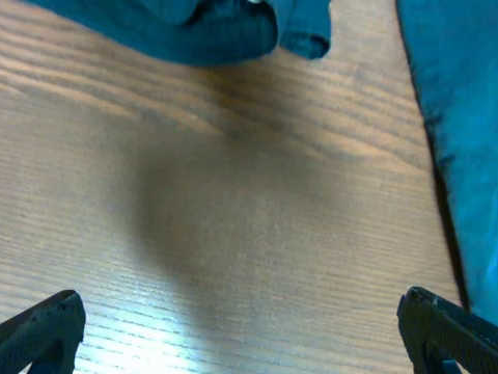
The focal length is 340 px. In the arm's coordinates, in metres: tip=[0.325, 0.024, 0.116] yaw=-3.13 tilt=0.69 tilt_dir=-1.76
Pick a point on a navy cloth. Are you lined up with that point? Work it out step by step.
Navy cloth: at (490, 46)
Where the gripper would land if lowered straight down: (208, 281)
Gap right in the picture ≈ 0.220 m
Gap up in the picture ≈ 0.184 m
Picture right, in the arm's axes = (cos(yaw), sin(yaw)) = (cos(-3.13), sin(-3.13)) = (-1.000, -0.012)
Picture up, in the arm's axes = (-sin(yaw), cos(yaw)) = (0.012, -1.000)
Move = gap right × picture right + gap up × picture up = 0.220 × (-1.000, -0.012) + 0.184 × (0.012, -1.000) = (-0.218, -0.187) m
Target = tip + move = (0.325, 0.024) + (-0.218, -0.187) = (0.107, -0.163) m
Distance to move = √((-0.218)² + (-0.187)²) = 0.287 m
Lined up (within 0.02 m)? 0.287 ≥ 0.02, so no
